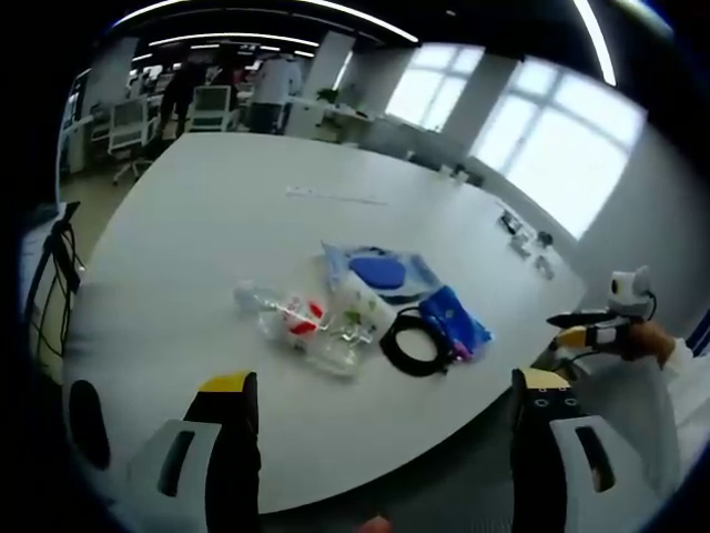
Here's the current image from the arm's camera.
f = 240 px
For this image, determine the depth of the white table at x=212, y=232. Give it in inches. Roughly 13.2 in.
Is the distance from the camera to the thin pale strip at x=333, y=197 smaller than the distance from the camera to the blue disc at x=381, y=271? No
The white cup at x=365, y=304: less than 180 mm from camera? No
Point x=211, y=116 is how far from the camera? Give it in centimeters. Looks like 155.0 cm.
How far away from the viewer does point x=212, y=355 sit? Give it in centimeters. It's 20.9 cm away.
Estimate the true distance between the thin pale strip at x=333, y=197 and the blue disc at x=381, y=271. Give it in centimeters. It comes to 28.6 cm.
